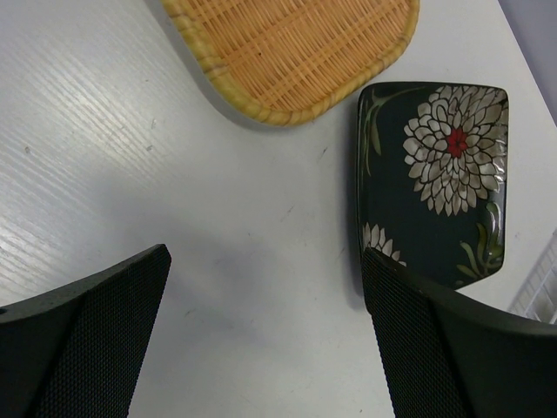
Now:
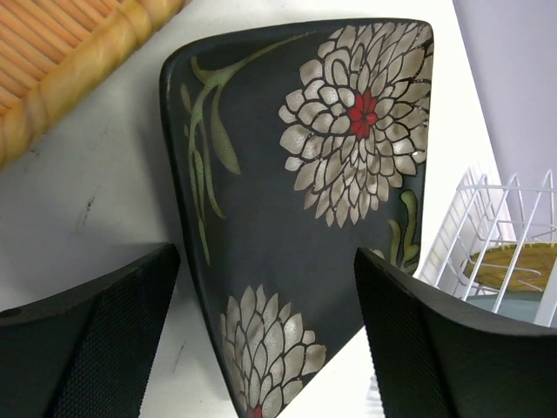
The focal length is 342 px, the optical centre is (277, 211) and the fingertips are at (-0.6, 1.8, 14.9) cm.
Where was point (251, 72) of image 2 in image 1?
[393, 103]
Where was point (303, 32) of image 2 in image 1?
[421, 86]
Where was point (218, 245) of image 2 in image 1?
[366, 189]
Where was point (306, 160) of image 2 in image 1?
[417, 160]
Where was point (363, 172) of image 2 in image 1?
[456, 181]
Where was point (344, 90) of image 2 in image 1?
[444, 124]
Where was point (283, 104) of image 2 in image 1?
[406, 124]
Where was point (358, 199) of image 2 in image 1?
[451, 199]
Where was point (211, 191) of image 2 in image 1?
[367, 158]
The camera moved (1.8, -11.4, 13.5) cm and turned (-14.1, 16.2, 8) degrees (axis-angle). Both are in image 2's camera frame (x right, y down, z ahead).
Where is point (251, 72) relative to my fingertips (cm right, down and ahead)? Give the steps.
In image 1: (393, 103)
Lens distortion: small
Corrected for the turn = (393, 103) rotated by (14.1, -16.2, -8) degrees = (276, -1)
Shift in y = -1 - 72 = -73 px
Pixels from centre = -1 - 211 = -212 px
Depth = (focal length · move down - pixels from centre · move ahead) / shift = (342 · (-11.4) - (-212) · 13.5) / (-73) = (-3898.8 - (-2862)) / (-73) = -1036.8 / (-73) = 14.2 cm
Right of the camera = (x - centre x) · depth / focal length = (251 - 277) · 14.2 / 342 = -1.1 cm
Down from the camera = (y - centre y) · depth / focal length = (72 - 211) · 14.2 / 342 = -5.8 cm
Offset = (right, down, depth) - fingertips = (-1.1, -5.8, 14.2) - (-0.6, 1.8, 14.9) = (-0.5, -7.6, -0.7) cm
Between the fingers? no
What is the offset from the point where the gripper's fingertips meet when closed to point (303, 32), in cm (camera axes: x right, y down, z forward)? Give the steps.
In image 1: (421, 86)
Lens distortion: small
Corrected for the turn = (421, 86) rotated by (14.1, -16.2, -8) degrees = (303, -22)
Shift in y = -22 - 32 = -54 px
Pixels from centre = -22 - 211 = -233 px
Depth = (focal length · move down - pixels from centre · move ahead) / shift = (342 · (-11.4) - (-233) · 13.5) / (-54) = (-3898.8 - (-3145.5)) / (-54) = -753.3 / (-54) = 13.9 cm
Right of the camera = (x - centre x) · depth / focal length = (303 - 277) · 13.9 / 342 = 1.1 cm
Down from the camera = (y - centre y) · depth / focal length = (32 - 211) · 13.9 / 342 = -7.3 cm
Offset = (right, down, depth) - fingertips = (1.1, -7.3, 13.9) - (-0.6, 1.8, 14.9) = (1.7, -9.1, -1.0) cm
Between the fingers? no
